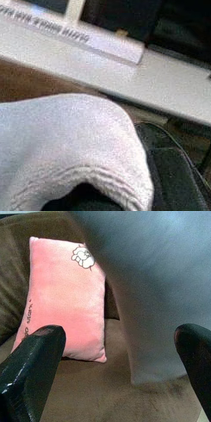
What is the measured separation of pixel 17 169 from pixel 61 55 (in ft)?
3.02

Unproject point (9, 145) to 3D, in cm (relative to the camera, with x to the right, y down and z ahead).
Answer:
(-2.2, 0.9, 7.8)

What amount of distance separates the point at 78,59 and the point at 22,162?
94.3 cm

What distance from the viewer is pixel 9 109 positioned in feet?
0.31

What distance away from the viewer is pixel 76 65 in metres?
0.94

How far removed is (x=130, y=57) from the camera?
1.16 metres

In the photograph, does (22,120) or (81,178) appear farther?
(22,120)

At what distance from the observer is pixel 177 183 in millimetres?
67

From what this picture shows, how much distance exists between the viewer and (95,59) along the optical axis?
104.9cm

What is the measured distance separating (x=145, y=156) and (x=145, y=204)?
0.01 m

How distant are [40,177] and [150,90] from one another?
90.5cm

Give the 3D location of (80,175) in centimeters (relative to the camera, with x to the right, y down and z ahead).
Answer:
(-0.4, 1.2, 6.1)

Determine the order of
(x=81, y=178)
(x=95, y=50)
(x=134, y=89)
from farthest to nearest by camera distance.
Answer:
(x=95, y=50) > (x=134, y=89) > (x=81, y=178)

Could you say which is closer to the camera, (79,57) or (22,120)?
(22,120)

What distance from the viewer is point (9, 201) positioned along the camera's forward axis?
67 millimetres

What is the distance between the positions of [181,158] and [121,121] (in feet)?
0.05

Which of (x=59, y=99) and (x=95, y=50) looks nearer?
(x=59, y=99)

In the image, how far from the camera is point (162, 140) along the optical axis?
83mm

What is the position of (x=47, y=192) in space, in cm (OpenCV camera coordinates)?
(-1.0, 1.6, 6.3)

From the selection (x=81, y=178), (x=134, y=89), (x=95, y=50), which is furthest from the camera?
(x=95, y=50)

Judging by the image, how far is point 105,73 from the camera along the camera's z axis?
0.96m

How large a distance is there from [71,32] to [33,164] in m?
1.11

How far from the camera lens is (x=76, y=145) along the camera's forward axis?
6.7 centimetres
